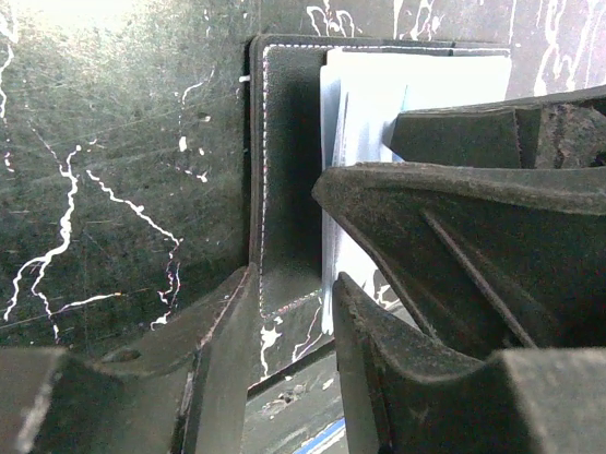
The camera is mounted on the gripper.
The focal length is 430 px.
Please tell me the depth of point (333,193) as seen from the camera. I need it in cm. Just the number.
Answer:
13
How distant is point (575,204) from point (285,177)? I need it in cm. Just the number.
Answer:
9
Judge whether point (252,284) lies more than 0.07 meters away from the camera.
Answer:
yes
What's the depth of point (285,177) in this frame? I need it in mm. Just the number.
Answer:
152
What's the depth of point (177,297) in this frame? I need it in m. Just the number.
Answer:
0.14
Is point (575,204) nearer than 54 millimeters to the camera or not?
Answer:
no
